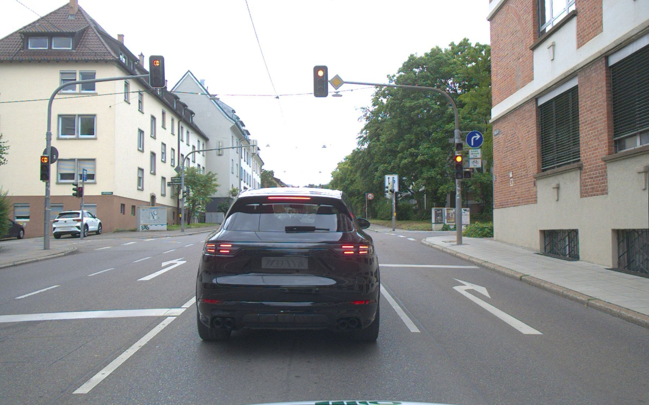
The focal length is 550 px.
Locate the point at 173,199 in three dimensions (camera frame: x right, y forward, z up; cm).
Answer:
(-1489, 5190, 0)

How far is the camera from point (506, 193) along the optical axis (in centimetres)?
1888

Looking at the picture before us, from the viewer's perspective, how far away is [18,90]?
37.0m

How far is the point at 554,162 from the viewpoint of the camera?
51.6ft

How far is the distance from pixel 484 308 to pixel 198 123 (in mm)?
63976

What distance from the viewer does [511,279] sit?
1144cm

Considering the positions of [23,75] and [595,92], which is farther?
[23,75]

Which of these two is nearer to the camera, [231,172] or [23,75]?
[23,75]

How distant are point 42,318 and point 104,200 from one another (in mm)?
31431

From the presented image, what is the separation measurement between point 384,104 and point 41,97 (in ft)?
85.9

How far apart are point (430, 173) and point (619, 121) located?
92.6ft

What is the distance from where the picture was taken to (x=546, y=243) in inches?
624

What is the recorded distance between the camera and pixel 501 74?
19.2 meters

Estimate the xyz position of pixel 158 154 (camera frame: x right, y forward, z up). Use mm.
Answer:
(-14798, 47166, 3717)

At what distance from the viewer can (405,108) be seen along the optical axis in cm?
4204

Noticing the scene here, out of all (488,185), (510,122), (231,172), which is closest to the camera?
(510,122)

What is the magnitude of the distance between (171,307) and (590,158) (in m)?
10.3

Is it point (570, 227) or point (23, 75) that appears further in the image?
point (23, 75)

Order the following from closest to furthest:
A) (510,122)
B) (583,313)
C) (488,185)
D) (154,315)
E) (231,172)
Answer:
(154,315) < (583,313) < (510,122) < (488,185) < (231,172)

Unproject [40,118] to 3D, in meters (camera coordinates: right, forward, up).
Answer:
(-19.58, 36.91, 5.17)

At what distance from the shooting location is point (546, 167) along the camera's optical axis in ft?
52.3

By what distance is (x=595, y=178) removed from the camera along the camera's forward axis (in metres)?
12.9

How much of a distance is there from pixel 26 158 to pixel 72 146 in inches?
123
